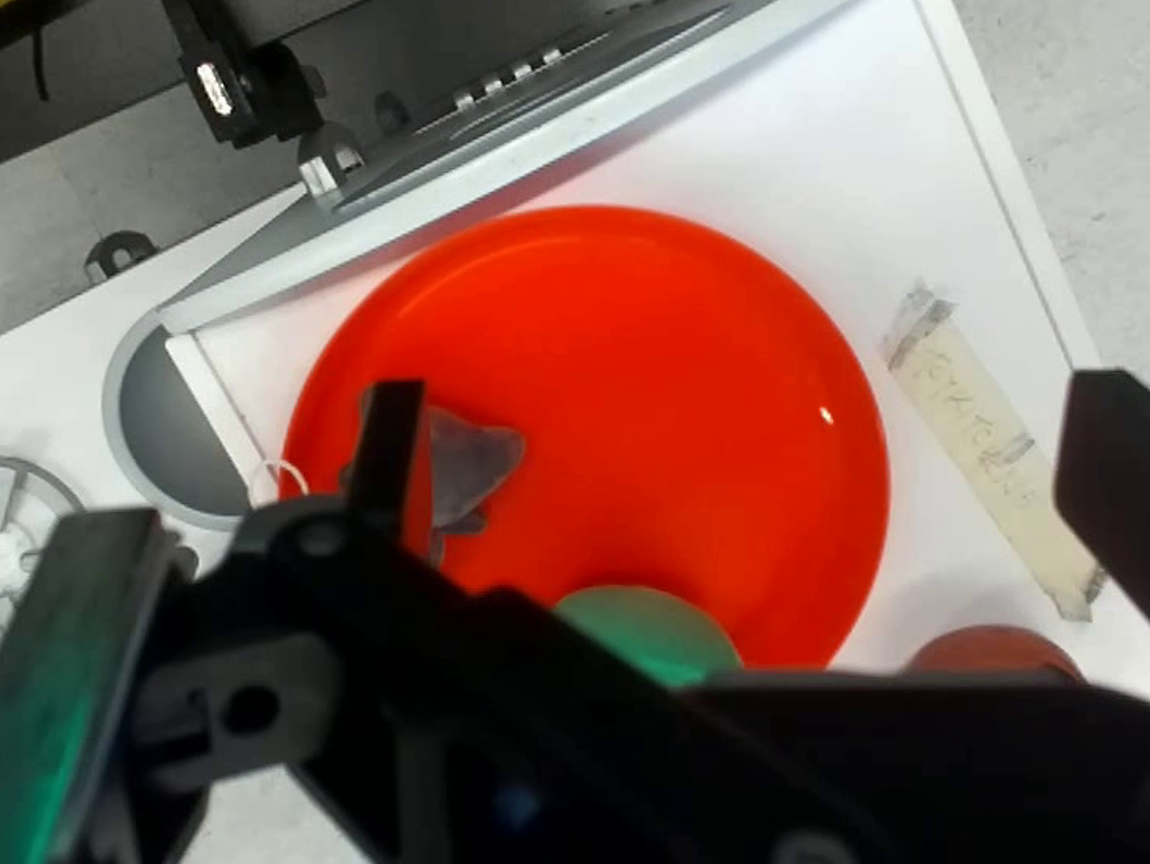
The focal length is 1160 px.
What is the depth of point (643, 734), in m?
0.082
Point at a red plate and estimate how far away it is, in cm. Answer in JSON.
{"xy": [594, 327], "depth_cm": 35.2}
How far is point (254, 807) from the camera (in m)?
1.333
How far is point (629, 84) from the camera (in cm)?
29.4
